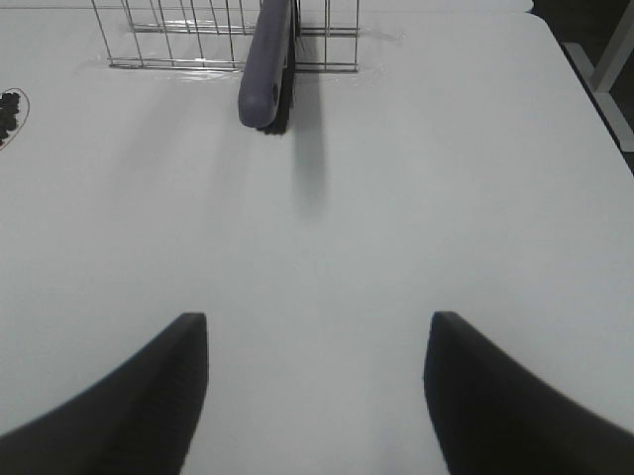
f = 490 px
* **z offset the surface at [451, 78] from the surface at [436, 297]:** 18.4 cm
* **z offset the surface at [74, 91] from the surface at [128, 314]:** 16.6 cm
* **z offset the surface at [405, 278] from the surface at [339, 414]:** 6.8 cm
